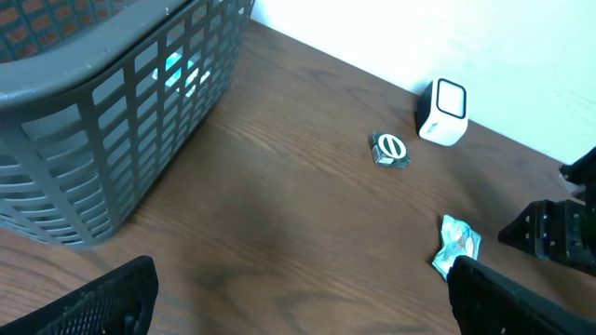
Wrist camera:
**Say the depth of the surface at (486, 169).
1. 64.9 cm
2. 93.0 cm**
1

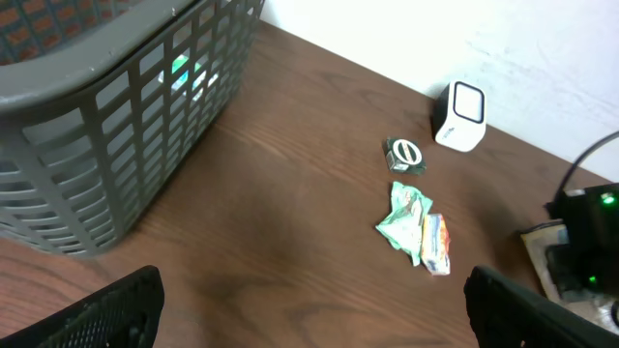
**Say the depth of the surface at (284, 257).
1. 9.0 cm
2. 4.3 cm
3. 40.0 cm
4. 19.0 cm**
3

